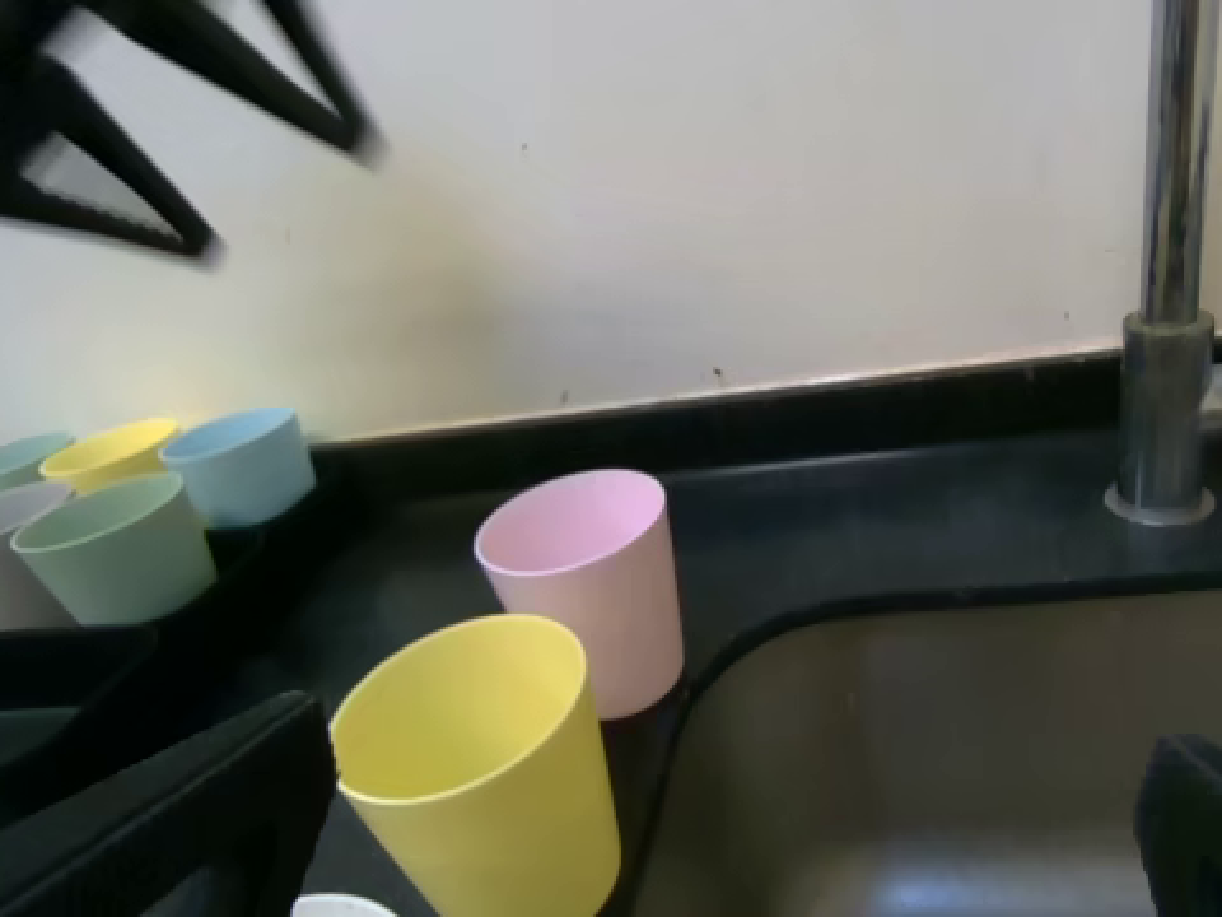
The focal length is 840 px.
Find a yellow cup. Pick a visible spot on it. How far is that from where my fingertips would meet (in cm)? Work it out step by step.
Where the fingertips would meet: at (737, 762), depth ≈ 9.7 cm
Yellow cup: at (113, 457), depth ≈ 52.0 cm
Forward = object depth - fingertip depth = 52.0 - 9.7 = 42.3 cm
Right of the fingertips ≈ -39.1 cm
Down from the fingertips ≈ -4.0 cm
Total distance = √(forward² + right² + down²) = √(42.3² + (-39.1)² + (-4.0)²) = 57.7 cm
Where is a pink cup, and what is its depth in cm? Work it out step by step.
Position in the image: (571, 574)
Opposite edges: (504, 606), (676, 586)
Size in the image = √((676 - 504)² + (606 - 586)²) = 173 px
Actual size ≈ 6.7 cm
Distance = focal length × actual size / size in the image = 840 × 6.7 / 173 = 32.5 cm
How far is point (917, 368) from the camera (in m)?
0.490
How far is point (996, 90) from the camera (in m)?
0.423
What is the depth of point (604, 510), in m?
0.365
